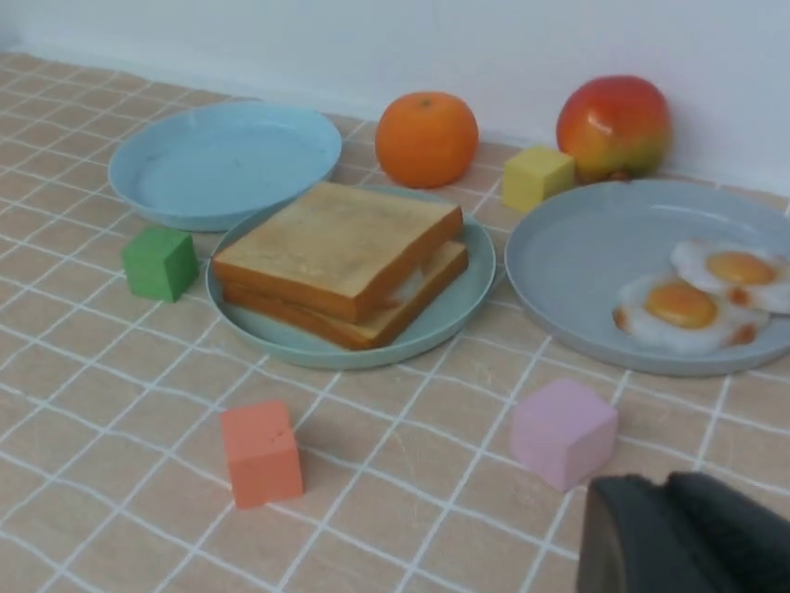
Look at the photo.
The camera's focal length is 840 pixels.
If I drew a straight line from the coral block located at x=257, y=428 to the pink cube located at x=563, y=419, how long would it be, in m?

0.147 m

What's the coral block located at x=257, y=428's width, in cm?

3.4 cm

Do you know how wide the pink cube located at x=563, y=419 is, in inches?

2.0 in

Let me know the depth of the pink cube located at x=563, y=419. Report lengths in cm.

40.1 cm

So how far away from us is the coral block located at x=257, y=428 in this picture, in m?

0.416 m

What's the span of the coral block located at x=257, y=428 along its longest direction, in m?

0.048 m

